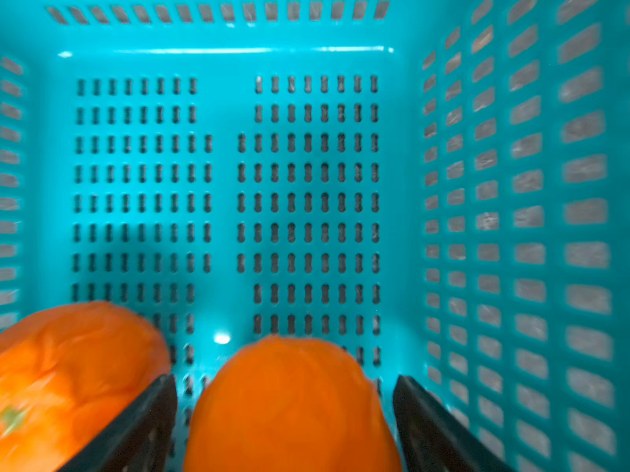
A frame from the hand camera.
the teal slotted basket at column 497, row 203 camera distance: 11.0 centimetres.
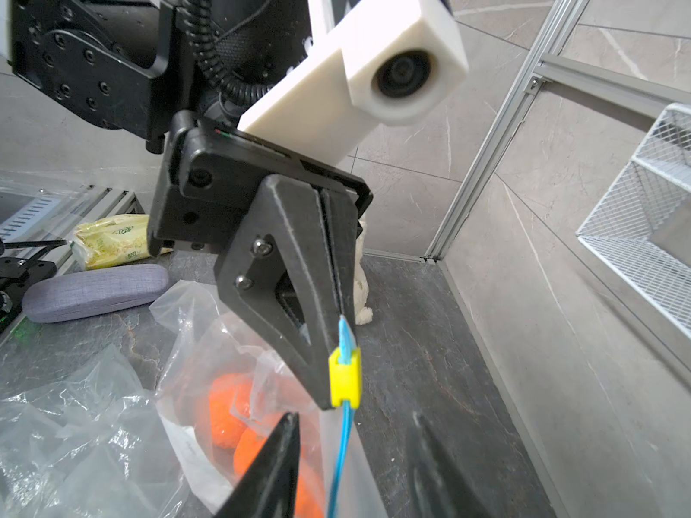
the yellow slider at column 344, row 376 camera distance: 8.7 centimetres.
